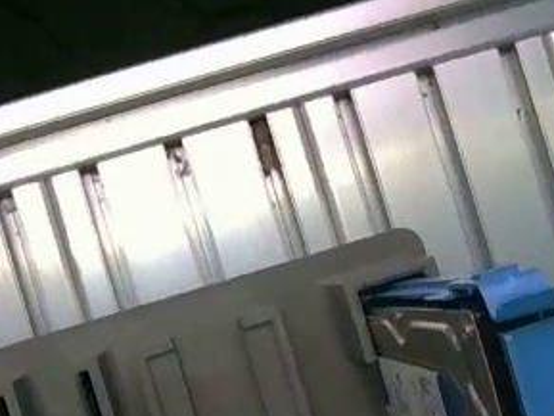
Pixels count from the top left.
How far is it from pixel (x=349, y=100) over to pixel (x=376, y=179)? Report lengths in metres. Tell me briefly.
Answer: They're about 0.039 metres apart.
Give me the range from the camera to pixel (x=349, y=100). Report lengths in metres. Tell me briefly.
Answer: It's 0.361 metres away.
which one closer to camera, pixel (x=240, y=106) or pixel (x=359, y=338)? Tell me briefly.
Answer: Pixel (x=359, y=338), by the look of it.
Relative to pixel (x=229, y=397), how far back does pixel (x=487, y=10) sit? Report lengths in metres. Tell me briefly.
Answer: Roughly 0.052 metres farther from the camera.
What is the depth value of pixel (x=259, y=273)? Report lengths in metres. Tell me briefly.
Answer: Estimated at 0.334 metres.
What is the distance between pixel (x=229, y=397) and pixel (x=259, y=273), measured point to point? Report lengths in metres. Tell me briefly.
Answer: About 0.056 metres, straight-line.
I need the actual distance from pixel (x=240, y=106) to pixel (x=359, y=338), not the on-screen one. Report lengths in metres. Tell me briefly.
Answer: Approximately 0.119 metres.
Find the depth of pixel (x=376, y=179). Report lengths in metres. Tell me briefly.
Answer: Close to 0.353 metres.
